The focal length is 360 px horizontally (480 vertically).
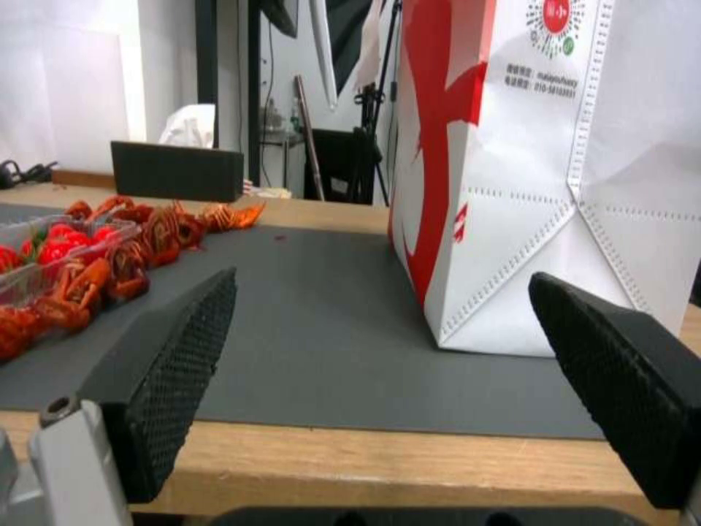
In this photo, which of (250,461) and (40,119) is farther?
(40,119)

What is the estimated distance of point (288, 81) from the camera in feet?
8.738

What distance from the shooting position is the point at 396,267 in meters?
0.452

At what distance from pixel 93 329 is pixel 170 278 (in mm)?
100

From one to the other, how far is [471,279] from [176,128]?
0.690m

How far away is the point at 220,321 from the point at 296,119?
2689 mm

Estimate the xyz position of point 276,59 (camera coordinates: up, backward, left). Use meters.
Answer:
(1.146, -2.624, 0.565)

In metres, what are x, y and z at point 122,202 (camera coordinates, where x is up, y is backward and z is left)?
(0.062, -0.470, 0.307)

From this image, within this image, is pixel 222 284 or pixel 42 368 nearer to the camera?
pixel 222 284

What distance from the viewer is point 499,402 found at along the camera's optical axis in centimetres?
23.2

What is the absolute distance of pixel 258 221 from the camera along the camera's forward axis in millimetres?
613

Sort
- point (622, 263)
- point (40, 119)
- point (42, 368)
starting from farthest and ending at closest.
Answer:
point (40, 119) → point (622, 263) → point (42, 368)

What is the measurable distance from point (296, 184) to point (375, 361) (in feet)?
7.006

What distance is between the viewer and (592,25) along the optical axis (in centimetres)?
23.8

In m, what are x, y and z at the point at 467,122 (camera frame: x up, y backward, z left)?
(0.075, -0.247, -0.081)

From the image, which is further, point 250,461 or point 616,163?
point 616,163

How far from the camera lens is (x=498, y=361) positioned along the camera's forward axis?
27.4 centimetres

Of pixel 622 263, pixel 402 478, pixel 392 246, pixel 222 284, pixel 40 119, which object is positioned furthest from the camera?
pixel 40 119

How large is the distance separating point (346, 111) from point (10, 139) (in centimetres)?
218.9

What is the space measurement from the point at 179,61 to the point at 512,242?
3.060 feet

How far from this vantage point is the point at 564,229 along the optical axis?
26.8cm

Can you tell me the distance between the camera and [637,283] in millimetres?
274

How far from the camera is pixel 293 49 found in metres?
2.622
